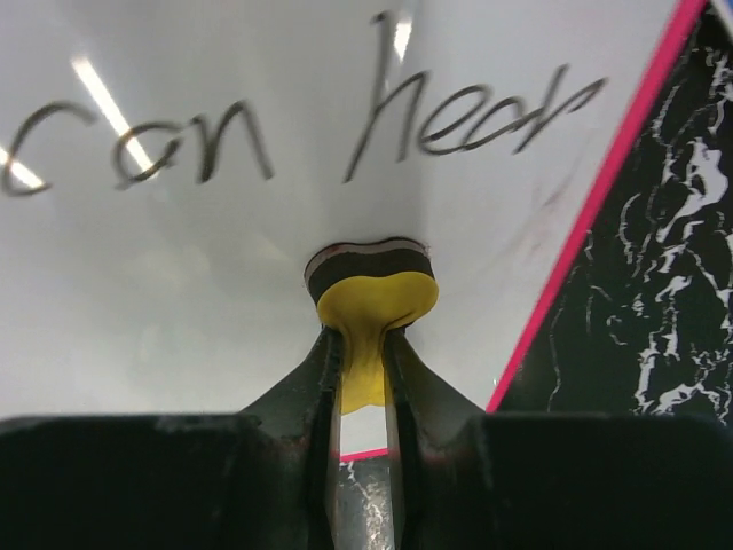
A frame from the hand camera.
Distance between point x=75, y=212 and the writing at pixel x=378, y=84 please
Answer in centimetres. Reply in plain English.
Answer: A string stretched from point x=75, y=212 to the writing at pixel x=378, y=84 would measure 8.2 cm.
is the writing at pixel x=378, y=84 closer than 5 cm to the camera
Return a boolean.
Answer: false
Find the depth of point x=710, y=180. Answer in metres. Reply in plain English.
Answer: From the lens, point x=710, y=180 is about 0.252 m away.
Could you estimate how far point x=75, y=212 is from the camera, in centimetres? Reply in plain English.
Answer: The range from the camera to point x=75, y=212 is 11.2 cm.
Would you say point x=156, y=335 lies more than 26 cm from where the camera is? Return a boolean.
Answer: false
